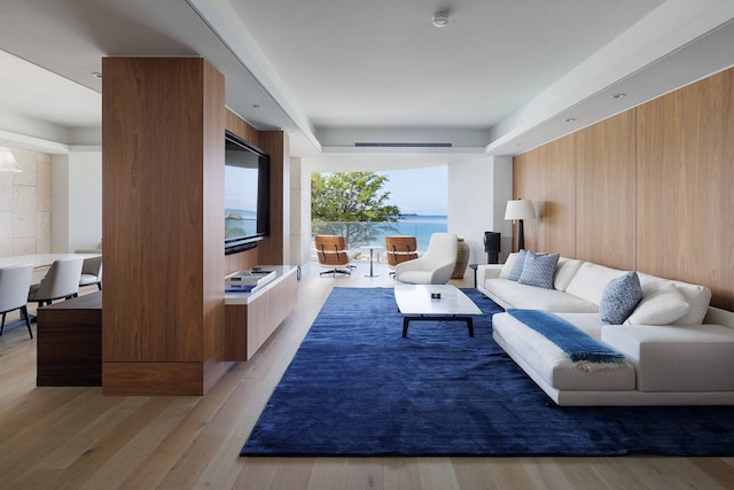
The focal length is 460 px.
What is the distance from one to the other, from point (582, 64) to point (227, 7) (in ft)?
11.1

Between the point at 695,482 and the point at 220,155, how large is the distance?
3.46 m

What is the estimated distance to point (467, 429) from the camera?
8.43 ft

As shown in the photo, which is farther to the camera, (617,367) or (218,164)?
(218,164)

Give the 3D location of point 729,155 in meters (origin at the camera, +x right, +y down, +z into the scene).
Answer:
(2.61, -0.64, 3.34)

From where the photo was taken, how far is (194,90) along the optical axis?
314cm

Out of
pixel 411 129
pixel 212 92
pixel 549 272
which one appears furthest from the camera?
pixel 411 129

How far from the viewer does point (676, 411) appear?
280cm

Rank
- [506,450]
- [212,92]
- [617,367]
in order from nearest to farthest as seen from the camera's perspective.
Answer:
[506,450] → [617,367] → [212,92]

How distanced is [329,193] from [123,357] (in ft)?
42.8

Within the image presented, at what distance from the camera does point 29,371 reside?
11.7ft

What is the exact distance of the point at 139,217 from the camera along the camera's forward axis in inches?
124

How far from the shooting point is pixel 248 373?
3576 mm

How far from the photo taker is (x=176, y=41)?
2.90 meters

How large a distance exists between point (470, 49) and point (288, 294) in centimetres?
314

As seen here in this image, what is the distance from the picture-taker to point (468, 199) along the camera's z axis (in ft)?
30.3

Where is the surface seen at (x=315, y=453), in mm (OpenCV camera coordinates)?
(-254, 1040, 2312)

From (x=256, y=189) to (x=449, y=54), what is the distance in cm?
259

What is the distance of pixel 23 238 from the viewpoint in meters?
7.60

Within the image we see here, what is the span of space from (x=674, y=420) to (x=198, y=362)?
2963 millimetres

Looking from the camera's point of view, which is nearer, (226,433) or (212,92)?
(226,433)

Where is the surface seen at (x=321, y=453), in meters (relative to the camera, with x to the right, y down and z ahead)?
(-0.23, 1.04, 2.31)

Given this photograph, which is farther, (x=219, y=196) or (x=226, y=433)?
(x=219, y=196)
